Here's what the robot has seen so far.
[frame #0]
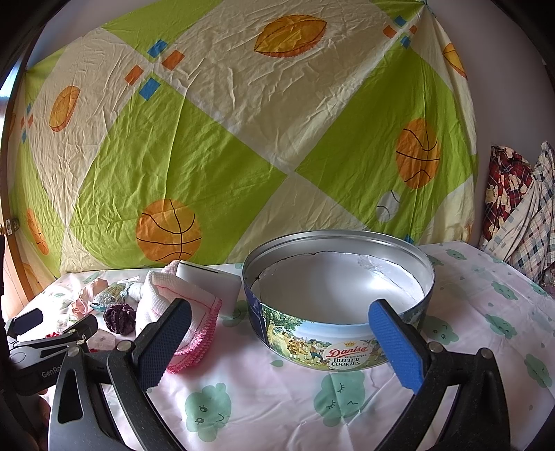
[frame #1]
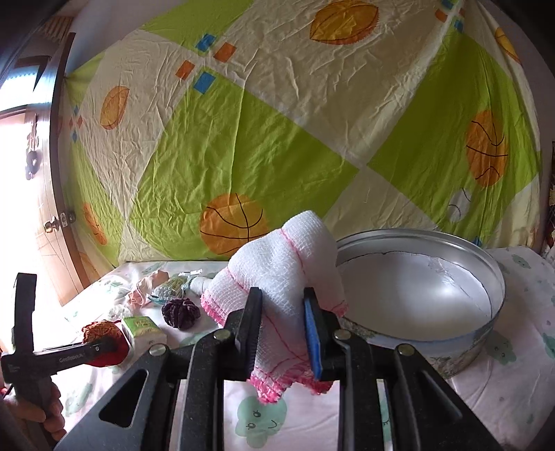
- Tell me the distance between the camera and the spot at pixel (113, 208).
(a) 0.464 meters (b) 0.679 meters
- (a) 0.464 meters
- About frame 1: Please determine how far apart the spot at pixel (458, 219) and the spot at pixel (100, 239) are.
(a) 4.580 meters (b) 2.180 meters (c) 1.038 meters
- (c) 1.038 meters
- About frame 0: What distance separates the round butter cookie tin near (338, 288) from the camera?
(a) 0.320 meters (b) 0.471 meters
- (a) 0.320 meters
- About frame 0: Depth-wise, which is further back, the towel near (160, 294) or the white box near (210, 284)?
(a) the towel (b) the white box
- (b) the white box
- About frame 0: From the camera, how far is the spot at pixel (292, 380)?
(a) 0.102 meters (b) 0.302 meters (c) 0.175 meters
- (c) 0.175 meters
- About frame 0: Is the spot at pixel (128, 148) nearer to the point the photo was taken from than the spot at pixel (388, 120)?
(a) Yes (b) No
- (a) Yes
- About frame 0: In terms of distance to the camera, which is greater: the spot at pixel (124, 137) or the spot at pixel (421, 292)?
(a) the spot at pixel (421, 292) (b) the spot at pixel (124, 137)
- (b) the spot at pixel (124, 137)
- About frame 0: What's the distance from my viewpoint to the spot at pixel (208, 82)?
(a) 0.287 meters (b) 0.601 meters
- (a) 0.287 meters
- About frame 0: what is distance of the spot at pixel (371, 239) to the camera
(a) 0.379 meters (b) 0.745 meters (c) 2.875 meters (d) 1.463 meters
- (a) 0.379 meters
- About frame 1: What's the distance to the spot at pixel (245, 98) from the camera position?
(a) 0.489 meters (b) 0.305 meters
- (b) 0.305 meters
